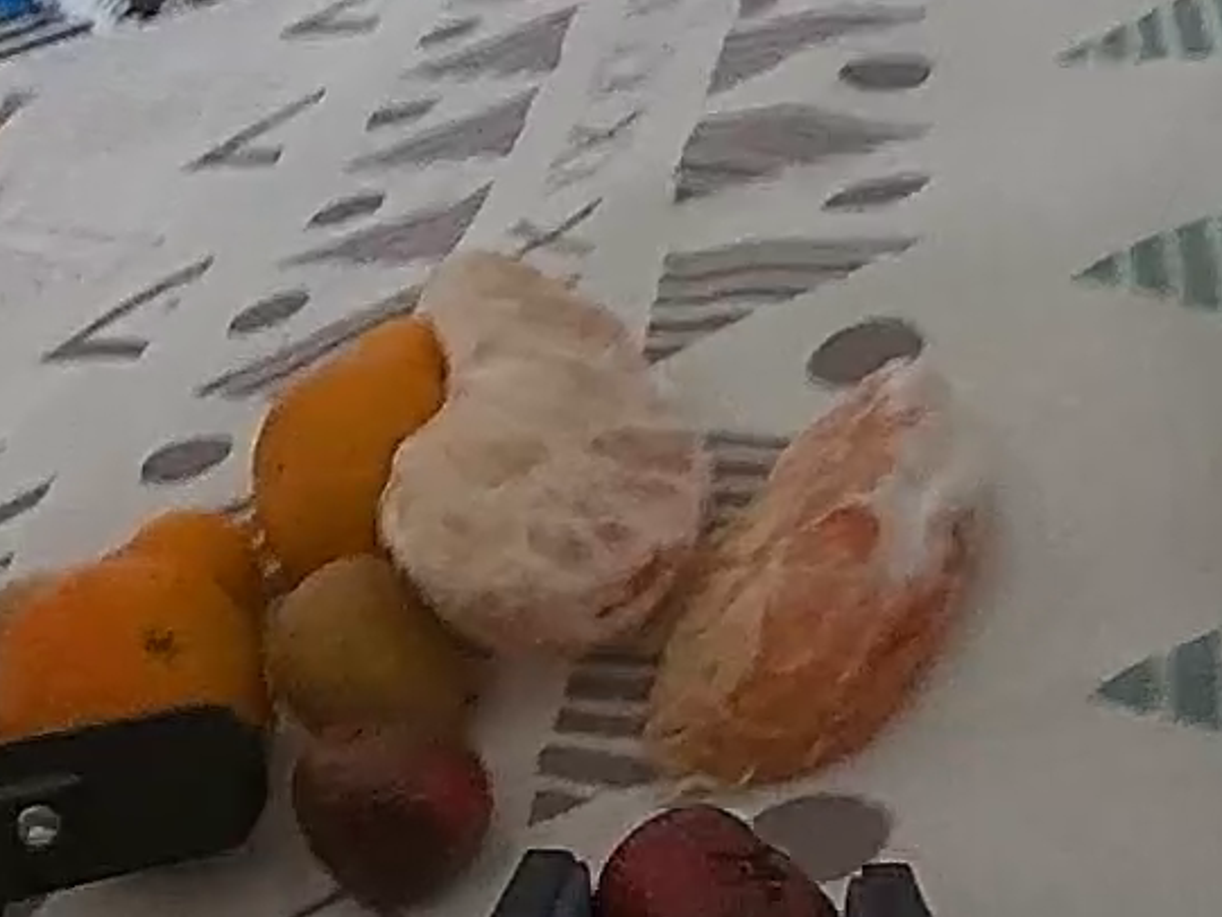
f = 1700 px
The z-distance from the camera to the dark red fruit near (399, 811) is 0.20m.
